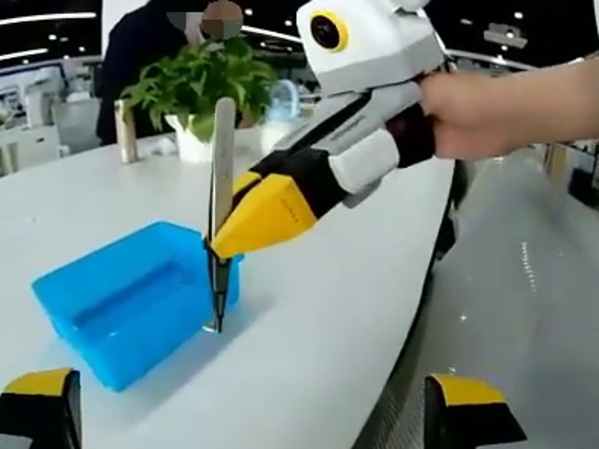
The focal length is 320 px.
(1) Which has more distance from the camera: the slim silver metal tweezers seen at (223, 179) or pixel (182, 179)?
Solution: pixel (182, 179)
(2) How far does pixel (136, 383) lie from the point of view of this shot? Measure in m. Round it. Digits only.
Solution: 0.20
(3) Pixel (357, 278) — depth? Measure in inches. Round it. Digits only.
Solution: 14
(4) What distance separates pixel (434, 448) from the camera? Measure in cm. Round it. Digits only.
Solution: 7
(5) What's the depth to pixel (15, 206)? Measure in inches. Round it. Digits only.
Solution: 19
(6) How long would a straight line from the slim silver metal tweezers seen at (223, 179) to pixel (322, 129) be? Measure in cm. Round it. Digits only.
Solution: 7
